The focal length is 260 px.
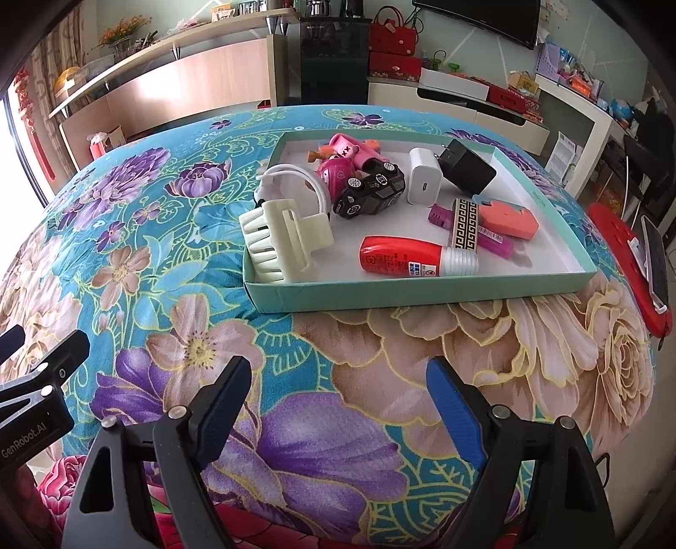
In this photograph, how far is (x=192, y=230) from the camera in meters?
0.205

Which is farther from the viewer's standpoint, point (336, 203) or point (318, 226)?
point (336, 203)

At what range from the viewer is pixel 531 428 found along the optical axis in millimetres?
59

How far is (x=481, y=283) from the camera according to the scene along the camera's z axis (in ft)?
0.474

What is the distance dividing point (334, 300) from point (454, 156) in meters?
0.179

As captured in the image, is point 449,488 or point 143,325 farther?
point 143,325

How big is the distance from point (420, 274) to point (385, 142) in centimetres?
21.6

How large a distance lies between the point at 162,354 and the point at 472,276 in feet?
0.656

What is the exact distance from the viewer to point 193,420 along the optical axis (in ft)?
0.212

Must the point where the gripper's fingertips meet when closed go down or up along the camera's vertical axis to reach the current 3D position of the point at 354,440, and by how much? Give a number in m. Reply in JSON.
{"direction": "down", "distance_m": 0.040}

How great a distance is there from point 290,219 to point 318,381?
0.094 meters

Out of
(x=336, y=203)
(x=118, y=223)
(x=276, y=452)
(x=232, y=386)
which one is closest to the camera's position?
(x=232, y=386)

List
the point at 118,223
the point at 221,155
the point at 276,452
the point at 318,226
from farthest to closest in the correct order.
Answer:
1. the point at 221,155
2. the point at 118,223
3. the point at 318,226
4. the point at 276,452

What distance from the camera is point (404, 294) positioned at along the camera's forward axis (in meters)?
0.149

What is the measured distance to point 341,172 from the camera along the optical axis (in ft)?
0.628

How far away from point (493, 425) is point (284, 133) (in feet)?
1.068

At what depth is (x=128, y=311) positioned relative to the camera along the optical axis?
0.506 feet

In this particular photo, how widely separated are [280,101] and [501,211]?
113.1 centimetres

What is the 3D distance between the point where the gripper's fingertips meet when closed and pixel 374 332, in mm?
34

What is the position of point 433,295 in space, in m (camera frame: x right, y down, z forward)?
(0.059, 0.003, 0.152)

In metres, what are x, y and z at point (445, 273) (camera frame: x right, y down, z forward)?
(0.065, -0.010, 0.146)

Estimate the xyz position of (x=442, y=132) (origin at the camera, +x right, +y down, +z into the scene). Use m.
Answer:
(0.172, -0.258, 0.341)

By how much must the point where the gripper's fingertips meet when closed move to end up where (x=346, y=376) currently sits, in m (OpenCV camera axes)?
(0.004, 0.010, 0.007)

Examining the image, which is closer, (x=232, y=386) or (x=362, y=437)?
(x=232, y=386)

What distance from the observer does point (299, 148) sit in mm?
282

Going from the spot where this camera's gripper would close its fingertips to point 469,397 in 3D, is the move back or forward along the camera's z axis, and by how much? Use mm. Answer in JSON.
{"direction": "back", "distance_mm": 52}

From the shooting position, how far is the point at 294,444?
114mm
